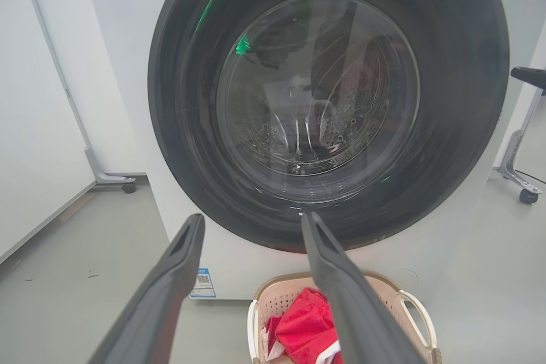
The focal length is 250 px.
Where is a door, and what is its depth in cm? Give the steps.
Position in the image: (458, 125)
Edges: (152, 125), (495, 125)
Span in the image = 495 − 152 = 343 px
Real span ≈ 40.8 cm
Distance from the camera = focal length × real span / span in the image = 250 × 40.8 / 343 = 29.7 cm
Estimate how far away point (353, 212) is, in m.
0.366
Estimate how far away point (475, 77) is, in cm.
25.5
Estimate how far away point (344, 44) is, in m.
0.319
